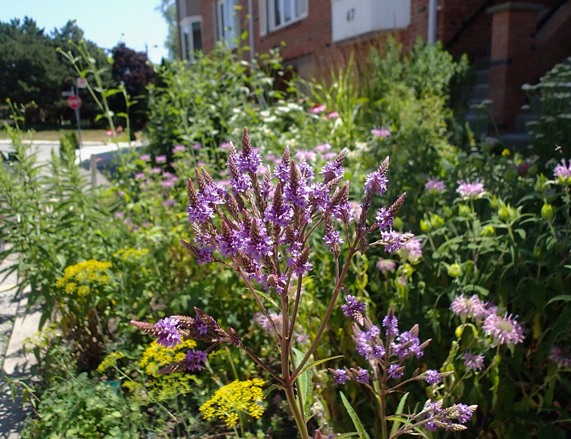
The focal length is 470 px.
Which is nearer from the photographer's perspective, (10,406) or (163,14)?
(10,406)

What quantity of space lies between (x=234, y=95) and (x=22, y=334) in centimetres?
425

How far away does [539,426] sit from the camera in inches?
74.4

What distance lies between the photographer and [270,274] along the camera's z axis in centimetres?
110

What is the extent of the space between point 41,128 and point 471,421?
375 centimetres

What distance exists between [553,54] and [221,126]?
506cm

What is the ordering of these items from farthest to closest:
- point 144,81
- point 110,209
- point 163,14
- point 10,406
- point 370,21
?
point 163,14 → point 144,81 → point 370,21 → point 110,209 → point 10,406

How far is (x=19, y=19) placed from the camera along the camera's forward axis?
3129 millimetres

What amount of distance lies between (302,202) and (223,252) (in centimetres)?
22

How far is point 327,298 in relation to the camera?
8.55 ft

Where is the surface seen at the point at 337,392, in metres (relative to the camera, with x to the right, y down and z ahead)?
(0.27, 0.89, 2.43)

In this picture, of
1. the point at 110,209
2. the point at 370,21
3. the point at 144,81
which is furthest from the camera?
the point at 144,81

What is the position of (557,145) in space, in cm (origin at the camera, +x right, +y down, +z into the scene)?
(156, -43, 272)

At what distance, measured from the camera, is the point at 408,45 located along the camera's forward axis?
29.5 ft

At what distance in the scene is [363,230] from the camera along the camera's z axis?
1.14m

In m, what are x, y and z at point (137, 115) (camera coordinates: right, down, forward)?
(-5.24, -3.68, 16.64)

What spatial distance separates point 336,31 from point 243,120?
6.42 meters

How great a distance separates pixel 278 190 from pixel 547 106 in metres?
3.64

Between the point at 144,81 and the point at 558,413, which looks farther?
the point at 144,81

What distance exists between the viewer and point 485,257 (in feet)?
7.21

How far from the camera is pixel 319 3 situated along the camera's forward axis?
1201cm

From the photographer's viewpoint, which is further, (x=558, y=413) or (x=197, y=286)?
(x=197, y=286)

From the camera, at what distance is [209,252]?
3.64ft
